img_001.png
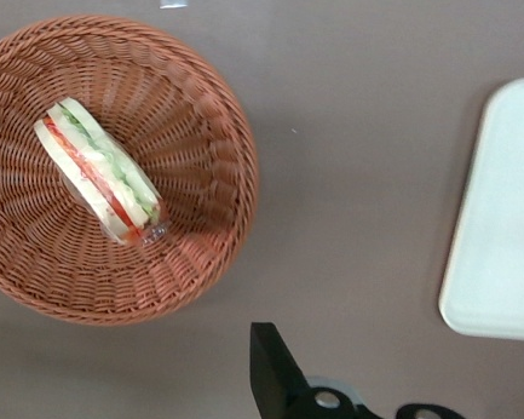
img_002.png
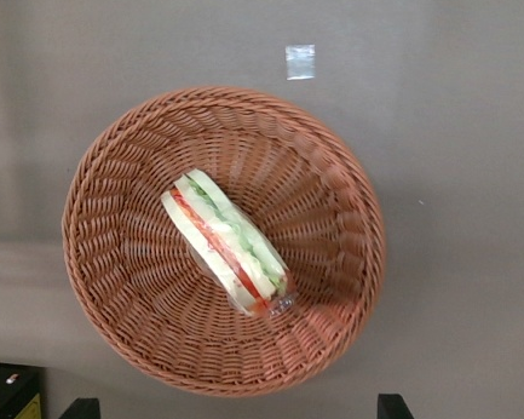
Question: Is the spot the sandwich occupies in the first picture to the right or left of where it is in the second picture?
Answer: Left.

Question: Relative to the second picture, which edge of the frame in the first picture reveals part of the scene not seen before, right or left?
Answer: Right.

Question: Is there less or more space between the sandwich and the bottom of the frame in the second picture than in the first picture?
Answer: Less.

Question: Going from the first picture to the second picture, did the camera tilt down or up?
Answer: Up.

